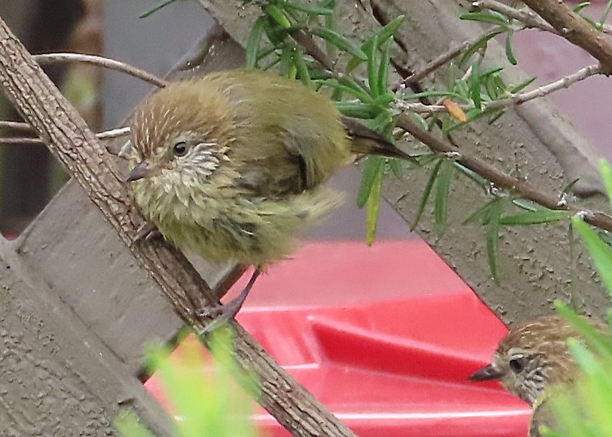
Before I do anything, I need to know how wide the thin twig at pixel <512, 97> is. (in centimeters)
Around 0.3cm
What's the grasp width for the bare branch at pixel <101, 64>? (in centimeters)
Around 0.3cm
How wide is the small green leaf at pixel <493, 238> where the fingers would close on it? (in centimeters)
Around 0.4cm
